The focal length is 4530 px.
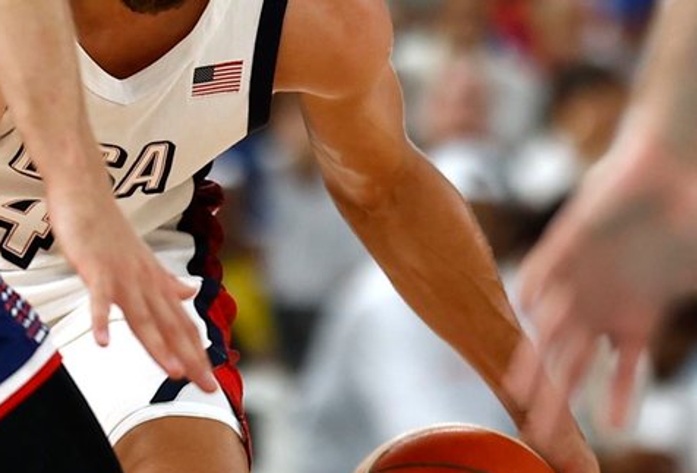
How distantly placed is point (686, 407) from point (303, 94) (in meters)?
6.74

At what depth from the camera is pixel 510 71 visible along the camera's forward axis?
1859 cm

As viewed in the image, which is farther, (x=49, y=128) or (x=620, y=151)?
(x=49, y=128)

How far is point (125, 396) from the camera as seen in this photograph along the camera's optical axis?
343 inches

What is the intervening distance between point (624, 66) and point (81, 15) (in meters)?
10.8

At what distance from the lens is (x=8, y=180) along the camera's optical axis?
29.0 feet

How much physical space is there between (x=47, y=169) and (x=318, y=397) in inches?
364

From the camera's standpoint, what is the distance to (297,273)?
17159mm

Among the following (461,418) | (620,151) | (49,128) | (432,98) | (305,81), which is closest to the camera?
(620,151)

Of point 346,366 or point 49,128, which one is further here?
point 346,366

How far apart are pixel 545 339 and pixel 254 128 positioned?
16.2 feet

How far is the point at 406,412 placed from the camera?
14124 millimetres

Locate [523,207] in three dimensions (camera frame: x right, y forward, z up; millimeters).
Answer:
(585, 15177, 98)

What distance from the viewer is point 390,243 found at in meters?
8.88

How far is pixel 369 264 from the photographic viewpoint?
1662 centimetres

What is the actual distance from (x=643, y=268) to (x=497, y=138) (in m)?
13.8

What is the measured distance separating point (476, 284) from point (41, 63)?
3497mm

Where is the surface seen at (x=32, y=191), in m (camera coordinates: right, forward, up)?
(-0.62, 8.88, 0.09)

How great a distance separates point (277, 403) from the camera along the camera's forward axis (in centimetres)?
1512

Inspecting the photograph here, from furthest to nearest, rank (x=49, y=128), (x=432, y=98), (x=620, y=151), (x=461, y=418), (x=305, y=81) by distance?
(x=432, y=98), (x=461, y=418), (x=305, y=81), (x=49, y=128), (x=620, y=151)

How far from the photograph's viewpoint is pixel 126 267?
527 cm

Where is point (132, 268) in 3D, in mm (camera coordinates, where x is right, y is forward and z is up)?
(-251, 5267, -37)

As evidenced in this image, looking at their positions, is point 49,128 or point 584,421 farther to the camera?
point 584,421
